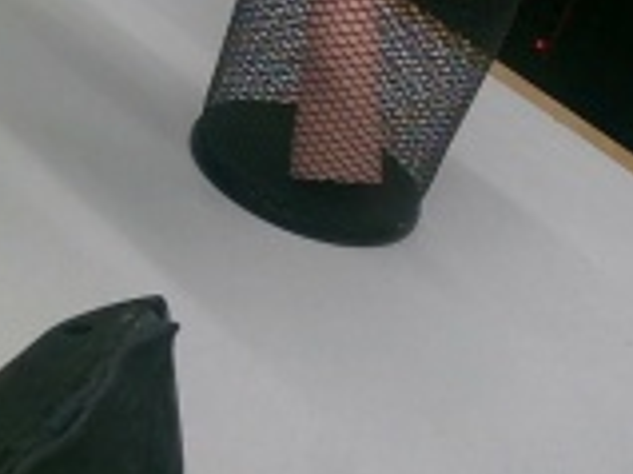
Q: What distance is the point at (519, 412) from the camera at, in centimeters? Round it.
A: about 24 centimeters
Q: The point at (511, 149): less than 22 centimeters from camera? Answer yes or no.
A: no
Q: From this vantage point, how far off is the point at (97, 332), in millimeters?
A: about 87 millimeters
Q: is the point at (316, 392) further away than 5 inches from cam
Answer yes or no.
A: yes
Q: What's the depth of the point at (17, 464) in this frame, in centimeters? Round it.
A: about 7 centimeters
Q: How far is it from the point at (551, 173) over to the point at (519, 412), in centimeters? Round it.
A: about 19 centimeters
